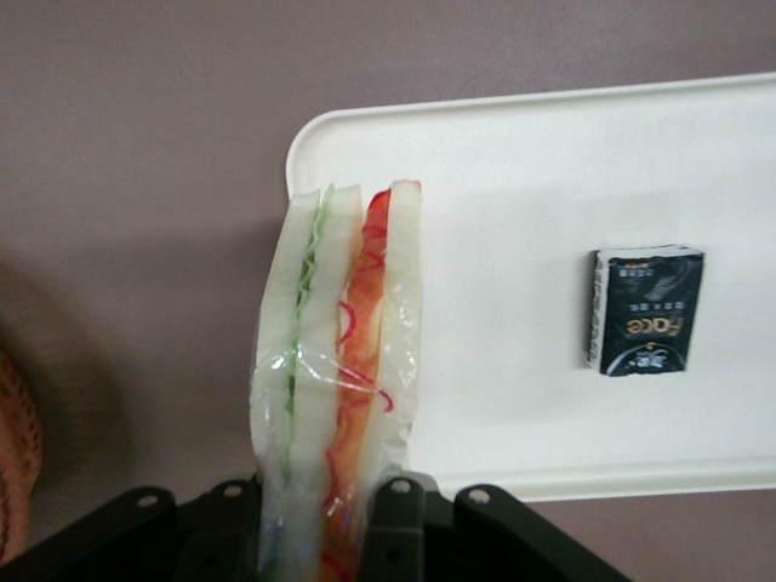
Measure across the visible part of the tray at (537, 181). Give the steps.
True span: about 27.5 cm
Edges: (529, 94), (552, 499)
Span in the image = sqrt((552 - 529)^2 + (499 - 94)^2) = 406 px
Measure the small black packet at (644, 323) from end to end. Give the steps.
True span: about 7.6 cm
Edges: (641, 374), (650, 248)
Span in the image = sqrt((650 - 641)^2 + (374 - 248)^2) = 126 px
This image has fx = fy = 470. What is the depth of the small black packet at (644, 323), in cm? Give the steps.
Distance = focal length * true span / span in the image = 470 * 7.6 / 126 = 28.3 cm
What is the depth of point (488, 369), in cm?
31.4
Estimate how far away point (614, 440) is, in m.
0.33
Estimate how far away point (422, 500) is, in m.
0.11
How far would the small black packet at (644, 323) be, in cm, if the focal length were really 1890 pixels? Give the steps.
Distance = focal length * true span / span in the image = 1890 * 7.6 / 126 = 114.0 cm
